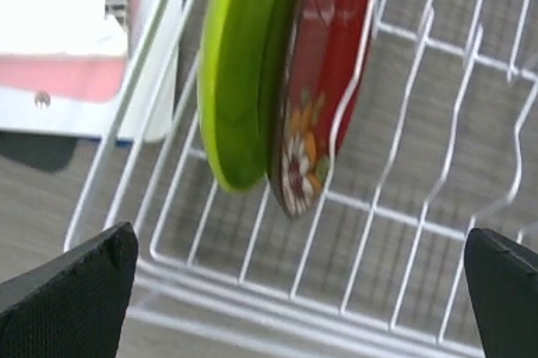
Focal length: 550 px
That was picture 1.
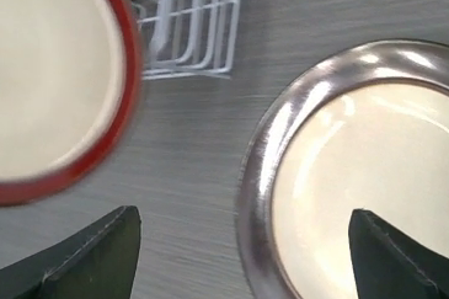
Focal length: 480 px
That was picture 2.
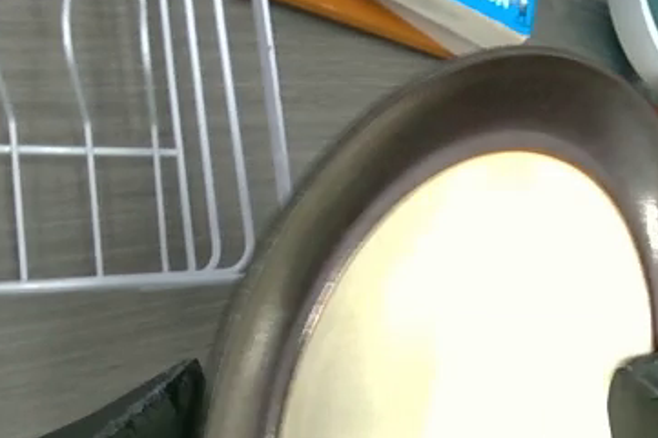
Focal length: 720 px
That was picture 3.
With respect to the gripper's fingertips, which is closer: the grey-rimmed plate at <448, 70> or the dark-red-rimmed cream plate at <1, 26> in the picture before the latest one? grey-rimmed plate
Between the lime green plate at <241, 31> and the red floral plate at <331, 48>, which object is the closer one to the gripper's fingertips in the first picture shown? lime green plate
